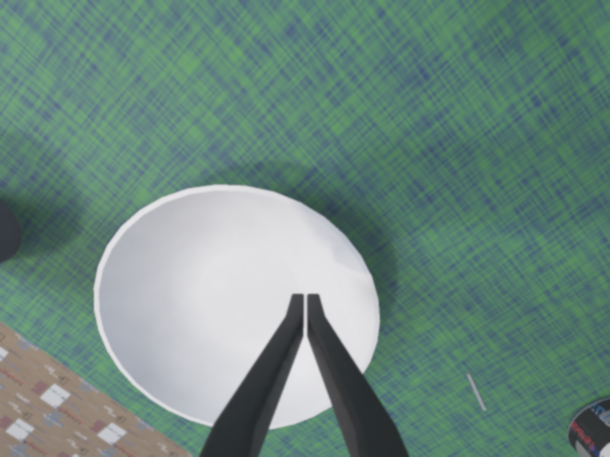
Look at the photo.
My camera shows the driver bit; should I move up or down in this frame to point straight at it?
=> Down.
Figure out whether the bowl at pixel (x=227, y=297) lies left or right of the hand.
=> Left.
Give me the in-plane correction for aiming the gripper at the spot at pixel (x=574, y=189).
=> Right by 18.9 centimeters; up by 5.2 centimeters.
